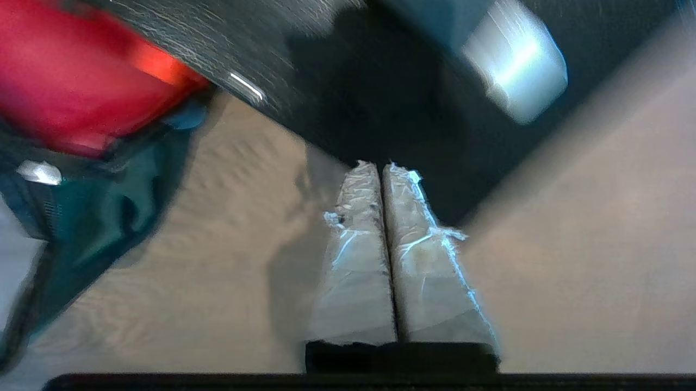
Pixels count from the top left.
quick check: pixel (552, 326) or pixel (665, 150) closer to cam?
pixel (665, 150)
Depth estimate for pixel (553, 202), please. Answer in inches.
13.4 inches
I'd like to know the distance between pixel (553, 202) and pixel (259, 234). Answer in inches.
11.7 inches
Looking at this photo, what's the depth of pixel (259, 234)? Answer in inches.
14.8 inches
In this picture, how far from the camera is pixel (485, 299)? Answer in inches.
16.1 inches
